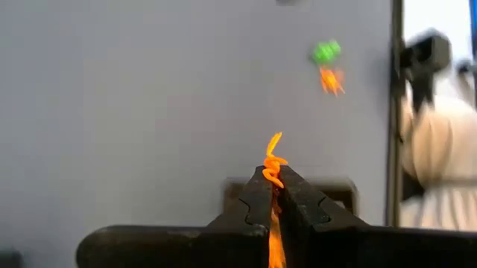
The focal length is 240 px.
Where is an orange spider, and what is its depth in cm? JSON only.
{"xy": [332, 77], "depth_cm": 27.4}
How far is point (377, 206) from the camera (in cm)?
26.4
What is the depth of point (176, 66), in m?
0.224
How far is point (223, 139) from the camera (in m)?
0.225
